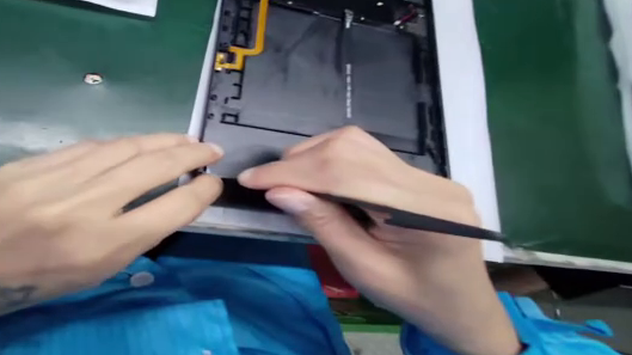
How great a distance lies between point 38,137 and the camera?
0.148 m

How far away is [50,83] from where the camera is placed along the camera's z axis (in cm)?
15.2

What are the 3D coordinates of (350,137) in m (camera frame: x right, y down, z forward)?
(0.013, -0.023, 0.177)

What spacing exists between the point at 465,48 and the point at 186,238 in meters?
0.298

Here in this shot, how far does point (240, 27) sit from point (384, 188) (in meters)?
0.150

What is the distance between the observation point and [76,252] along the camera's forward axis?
0.109 metres

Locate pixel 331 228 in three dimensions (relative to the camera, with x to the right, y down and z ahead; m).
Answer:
(0.004, 0.026, 0.170)

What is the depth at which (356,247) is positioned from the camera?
17.2 centimetres

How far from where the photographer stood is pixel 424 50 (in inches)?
11.54

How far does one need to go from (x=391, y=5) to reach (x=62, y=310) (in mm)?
326

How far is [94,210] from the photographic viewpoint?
0.116 meters

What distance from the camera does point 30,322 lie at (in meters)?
0.163

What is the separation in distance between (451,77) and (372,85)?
0.060 meters

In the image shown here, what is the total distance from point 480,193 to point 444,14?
166 millimetres

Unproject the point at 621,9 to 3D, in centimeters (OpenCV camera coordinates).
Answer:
(25.6, -20.3, 43.1)

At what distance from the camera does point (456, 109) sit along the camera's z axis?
0.291m

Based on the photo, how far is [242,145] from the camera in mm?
202
